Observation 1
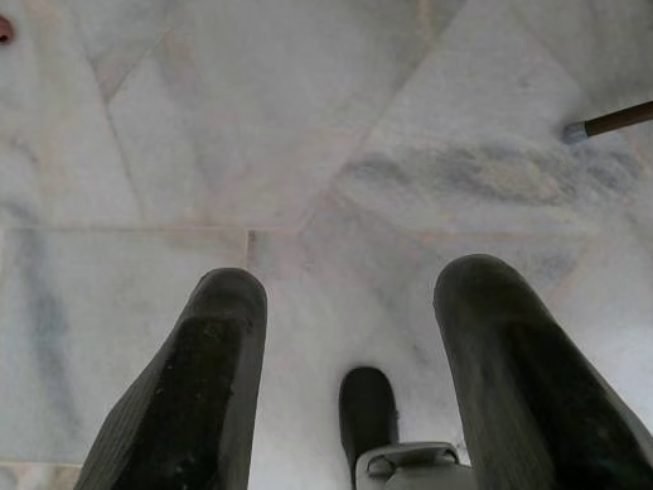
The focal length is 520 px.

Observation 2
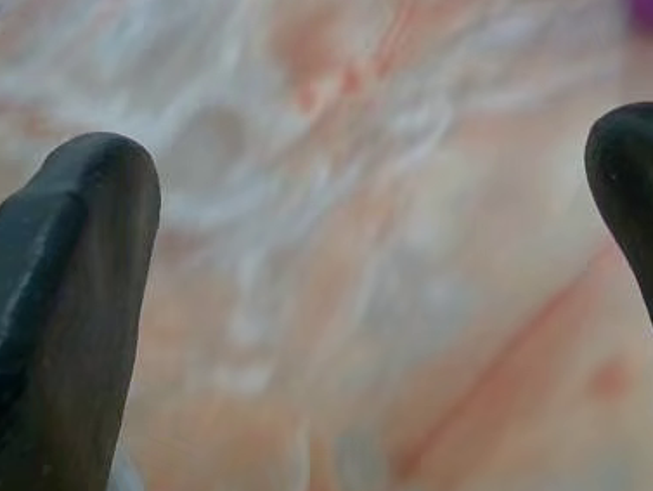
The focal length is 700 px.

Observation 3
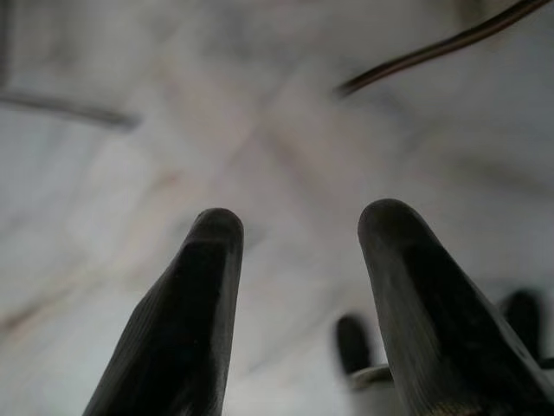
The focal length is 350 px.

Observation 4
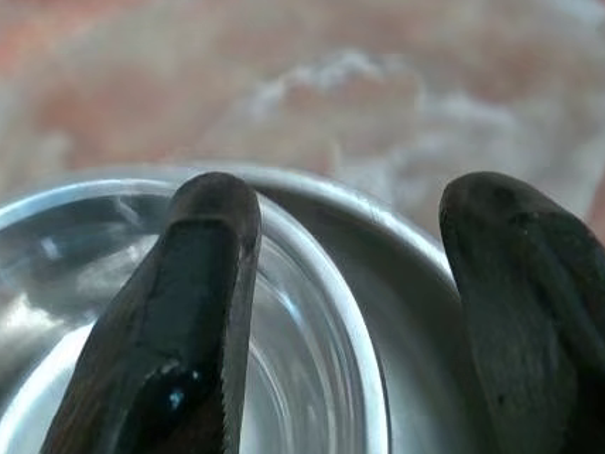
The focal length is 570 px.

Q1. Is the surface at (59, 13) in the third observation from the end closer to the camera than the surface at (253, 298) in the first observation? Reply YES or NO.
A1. NO

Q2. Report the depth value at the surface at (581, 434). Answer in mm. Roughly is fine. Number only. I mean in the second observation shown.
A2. 167

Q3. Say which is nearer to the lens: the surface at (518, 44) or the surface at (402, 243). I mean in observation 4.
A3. surface at (402, 243)

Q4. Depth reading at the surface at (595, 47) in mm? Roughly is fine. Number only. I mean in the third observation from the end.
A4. 261

